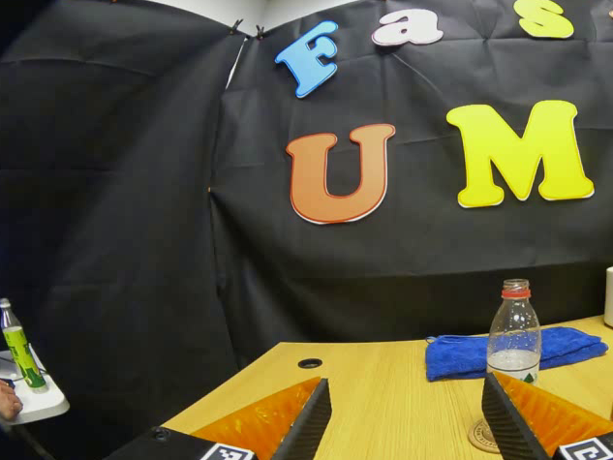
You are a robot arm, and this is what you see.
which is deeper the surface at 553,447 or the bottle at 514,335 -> the bottle at 514,335
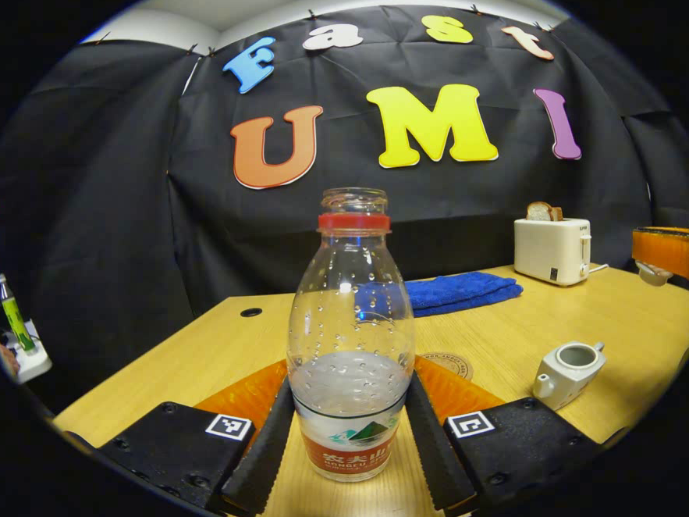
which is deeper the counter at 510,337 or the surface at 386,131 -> the surface at 386,131
